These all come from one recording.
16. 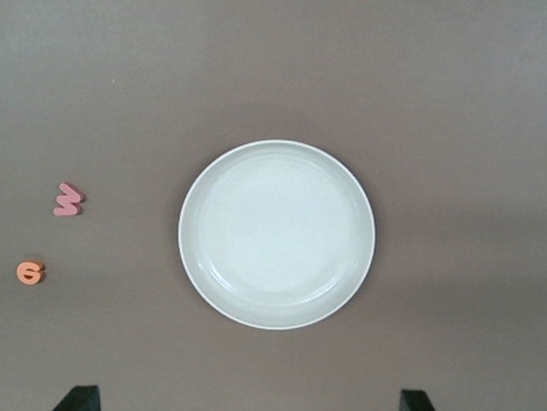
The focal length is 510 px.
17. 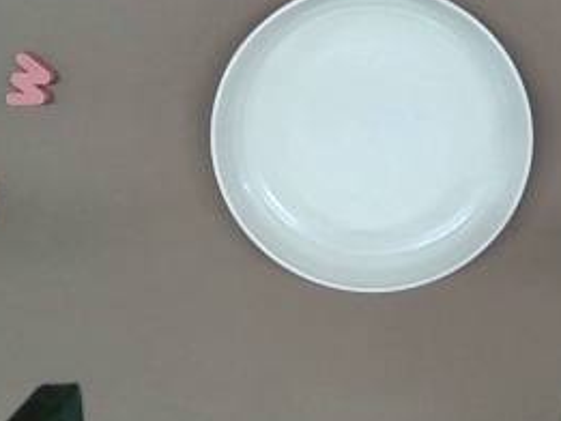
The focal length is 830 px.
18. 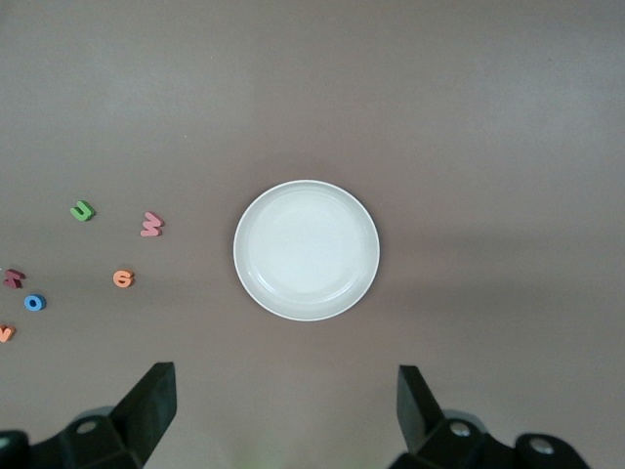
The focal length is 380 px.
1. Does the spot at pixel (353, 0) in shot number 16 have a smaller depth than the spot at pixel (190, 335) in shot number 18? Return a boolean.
True
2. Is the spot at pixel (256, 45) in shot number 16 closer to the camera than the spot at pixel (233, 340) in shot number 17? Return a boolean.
True
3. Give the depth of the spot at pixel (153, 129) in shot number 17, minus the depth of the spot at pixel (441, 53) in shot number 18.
7 cm.
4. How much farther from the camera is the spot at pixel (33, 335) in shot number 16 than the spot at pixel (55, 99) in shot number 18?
8 cm.
